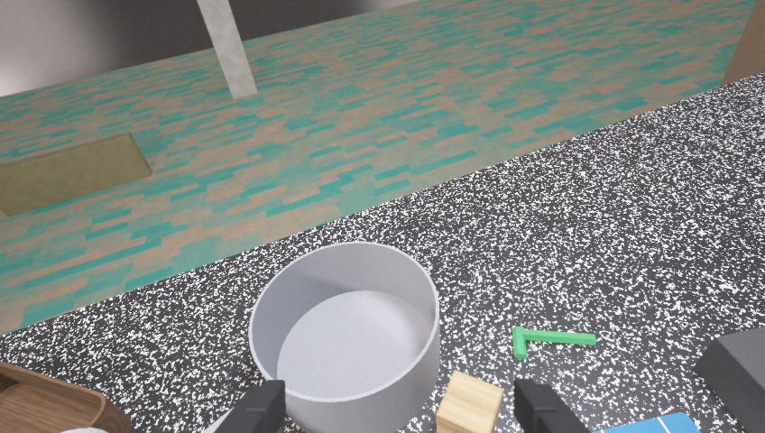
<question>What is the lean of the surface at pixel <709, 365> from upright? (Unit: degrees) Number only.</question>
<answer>0</answer>
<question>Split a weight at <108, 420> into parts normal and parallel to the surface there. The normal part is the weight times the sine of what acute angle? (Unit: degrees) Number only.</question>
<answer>0</answer>
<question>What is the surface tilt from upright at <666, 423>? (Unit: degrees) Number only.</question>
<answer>90</answer>
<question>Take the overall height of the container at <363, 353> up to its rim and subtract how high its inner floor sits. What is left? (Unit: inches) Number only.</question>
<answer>2</answer>
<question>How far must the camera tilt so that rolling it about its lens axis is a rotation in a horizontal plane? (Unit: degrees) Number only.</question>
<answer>50</answer>
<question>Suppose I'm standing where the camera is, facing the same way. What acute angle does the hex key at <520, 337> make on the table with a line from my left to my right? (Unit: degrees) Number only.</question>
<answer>9</answer>
